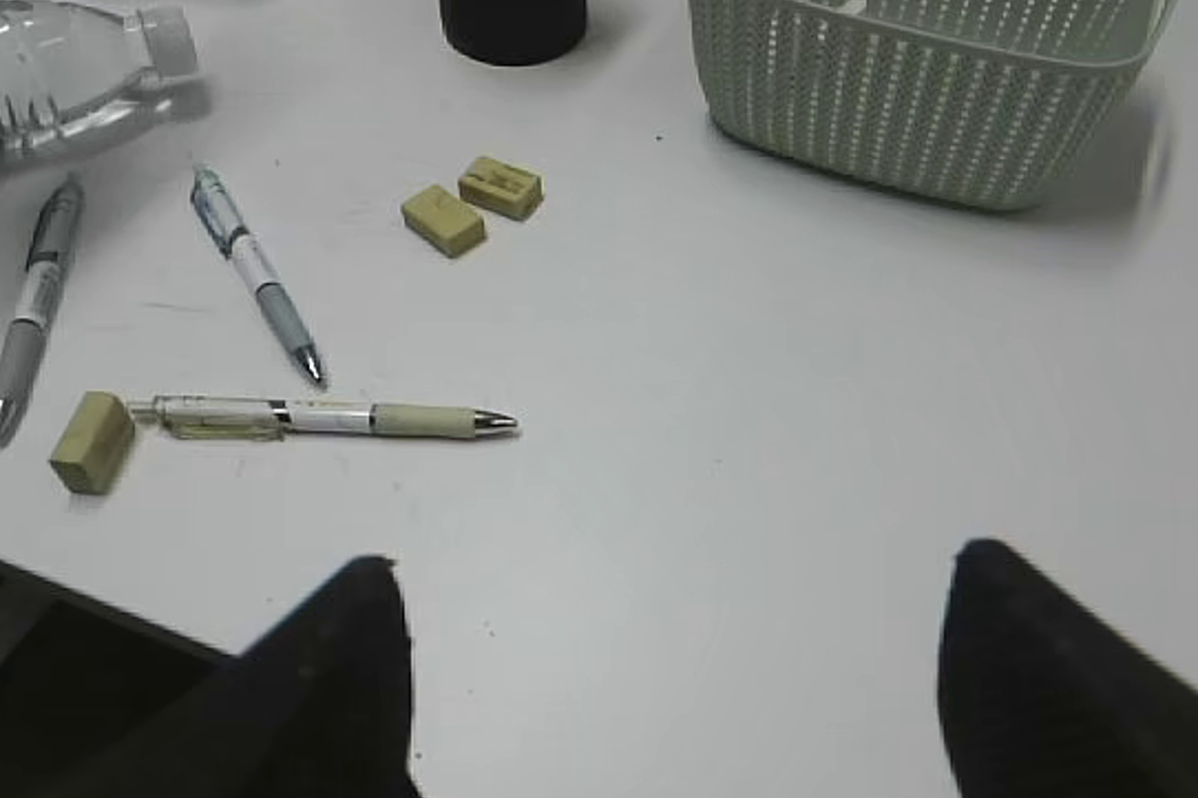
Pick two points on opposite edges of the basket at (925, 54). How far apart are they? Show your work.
True size ~ 19.3 cm
Opposite edges: (697, 60), (1146, 60)
Size in the image = 1146 - 697 = 449 px
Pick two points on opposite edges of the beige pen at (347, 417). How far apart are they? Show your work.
True size ~ 14.2 cm
Opposite edges: (133, 417), (507, 417)
Size in the image = 507 - 133 = 374 px
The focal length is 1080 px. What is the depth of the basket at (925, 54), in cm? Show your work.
Distance = focal length * true size / size in the image = 1080 * 19.3 / 449 = 46.4 cm
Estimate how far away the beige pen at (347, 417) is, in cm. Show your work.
Distance = focal length * true size / size in the image = 1080 * 14.2 / 374 = 41.0 cm
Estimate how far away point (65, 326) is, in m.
0.447
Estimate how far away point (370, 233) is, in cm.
48.7
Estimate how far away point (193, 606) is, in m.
0.373
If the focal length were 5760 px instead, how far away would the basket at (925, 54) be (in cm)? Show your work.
Distance = focal length * true size / size in the image = 5760 * 19.3 / 449 = 247.6 cm
